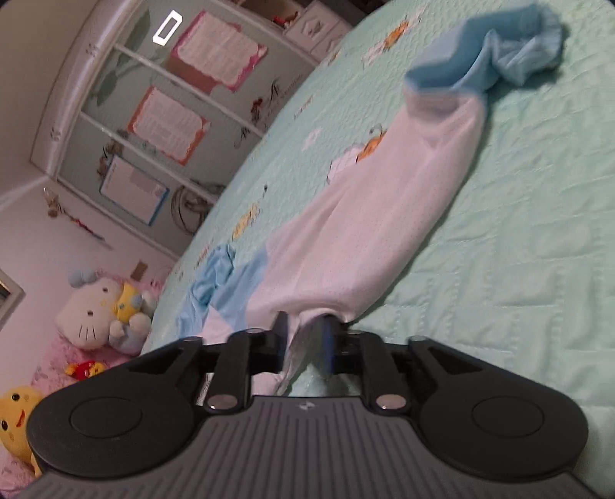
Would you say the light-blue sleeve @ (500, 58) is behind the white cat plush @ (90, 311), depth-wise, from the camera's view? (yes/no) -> No
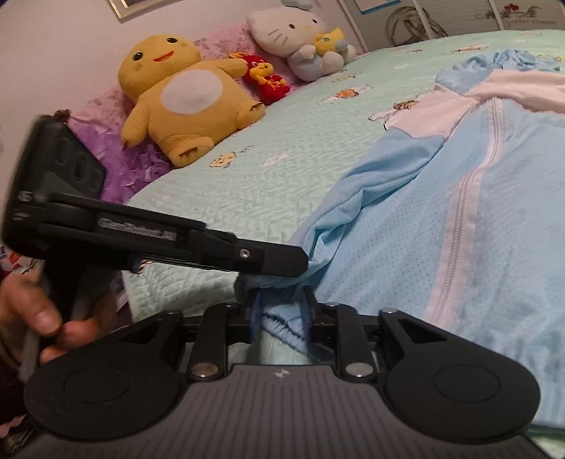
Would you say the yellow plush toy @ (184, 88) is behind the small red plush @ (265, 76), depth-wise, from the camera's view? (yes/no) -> No
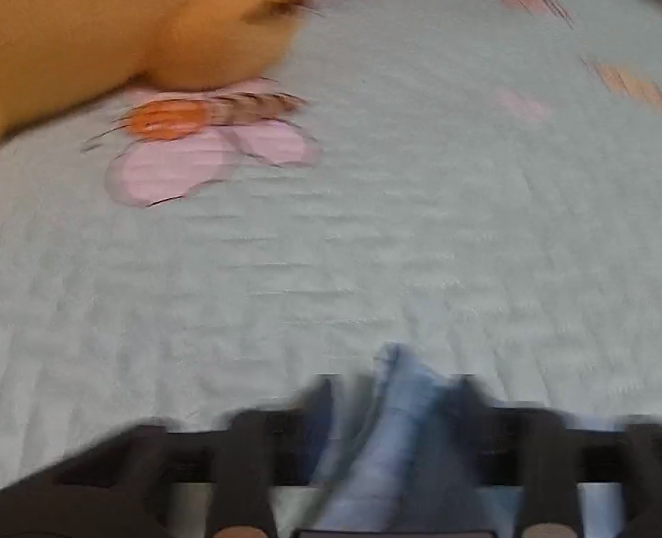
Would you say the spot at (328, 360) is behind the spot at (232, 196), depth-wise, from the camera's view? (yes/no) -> No
